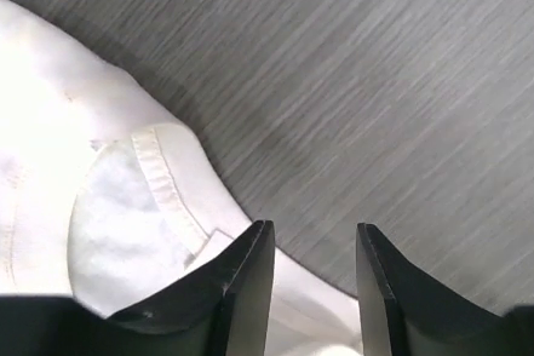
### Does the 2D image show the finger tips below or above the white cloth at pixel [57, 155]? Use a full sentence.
In the 2D image, the finger tips are below the white cloth at pixel [57, 155].

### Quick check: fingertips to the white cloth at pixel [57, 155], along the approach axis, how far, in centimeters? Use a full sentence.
The fingertips would draw level with the white cloth at pixel [57, 155] after a forward move of 4.6 centimeters.

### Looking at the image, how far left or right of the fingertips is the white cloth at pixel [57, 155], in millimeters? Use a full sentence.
Laterally, the white cloth at pixel [57, 155] lies away from the gripper tips by 104 millimeters to the left.

